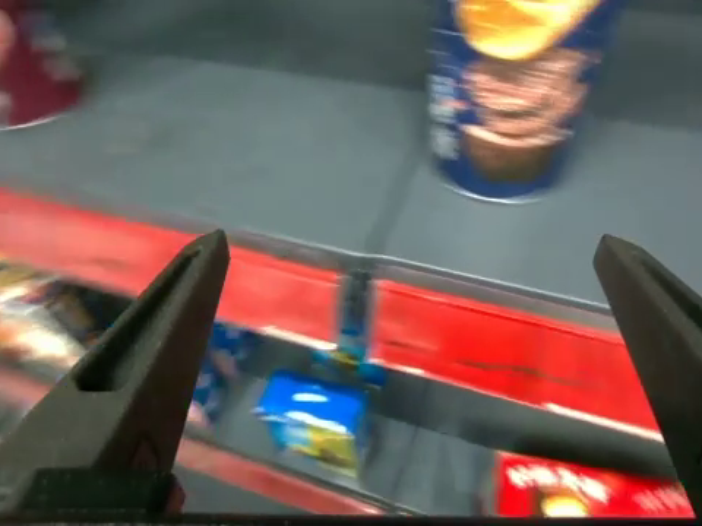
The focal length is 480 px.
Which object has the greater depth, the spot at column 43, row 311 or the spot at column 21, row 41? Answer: spot at column 43, row 311
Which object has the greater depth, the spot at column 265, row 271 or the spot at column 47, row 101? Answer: spot at column 47, row 101
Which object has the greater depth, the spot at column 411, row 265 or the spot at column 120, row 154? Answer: spot at column 120, row 154
